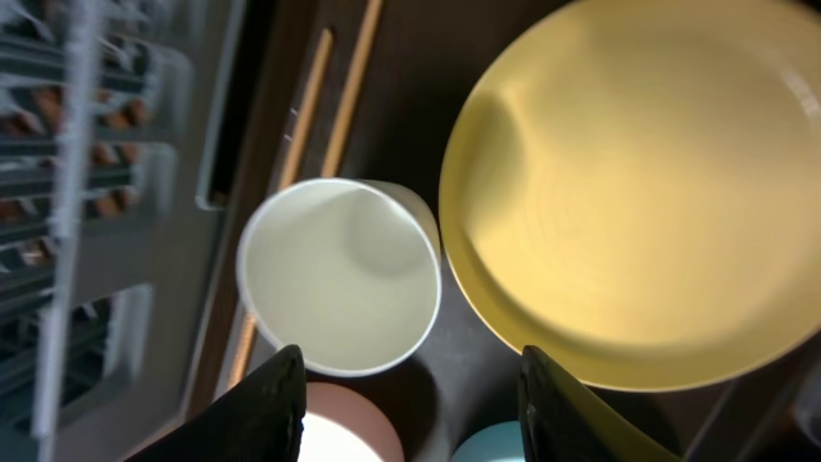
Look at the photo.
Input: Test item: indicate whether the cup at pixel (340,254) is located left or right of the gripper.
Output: Left
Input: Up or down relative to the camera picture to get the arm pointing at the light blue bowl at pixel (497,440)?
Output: Down
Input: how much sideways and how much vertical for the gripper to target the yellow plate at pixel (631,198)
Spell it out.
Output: Eleven centimetres right, zero centimetres up
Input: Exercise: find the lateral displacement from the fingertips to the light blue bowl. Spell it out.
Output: Five centimetres right
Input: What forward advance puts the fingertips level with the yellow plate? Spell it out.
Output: Twelve centimetres
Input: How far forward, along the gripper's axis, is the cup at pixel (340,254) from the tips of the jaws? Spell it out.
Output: Thirteen centimetres
